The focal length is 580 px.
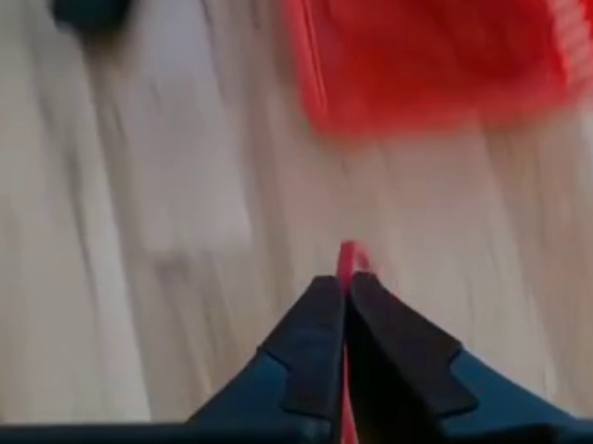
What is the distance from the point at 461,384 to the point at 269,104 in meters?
0.15

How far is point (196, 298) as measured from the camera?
0.19 m

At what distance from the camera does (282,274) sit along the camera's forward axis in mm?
194

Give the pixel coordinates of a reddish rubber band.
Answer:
[348,258]

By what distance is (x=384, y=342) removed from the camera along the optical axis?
0.251 feet

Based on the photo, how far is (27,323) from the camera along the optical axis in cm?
18.6

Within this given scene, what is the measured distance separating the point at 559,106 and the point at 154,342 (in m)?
0.16

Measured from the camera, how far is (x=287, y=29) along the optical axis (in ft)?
0.69

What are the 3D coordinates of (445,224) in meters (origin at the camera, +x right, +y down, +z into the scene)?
(0.051, 0.001, 0.201)

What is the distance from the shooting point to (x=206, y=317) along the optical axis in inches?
7.49

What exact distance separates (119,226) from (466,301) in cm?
11.9

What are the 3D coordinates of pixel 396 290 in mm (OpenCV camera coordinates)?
(34, 23, 196)

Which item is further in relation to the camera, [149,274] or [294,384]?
[149,274]

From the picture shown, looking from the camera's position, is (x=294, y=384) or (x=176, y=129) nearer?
(x=294, y=384)

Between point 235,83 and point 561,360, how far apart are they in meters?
0.15

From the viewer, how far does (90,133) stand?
19.8 cm

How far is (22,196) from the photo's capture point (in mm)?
193
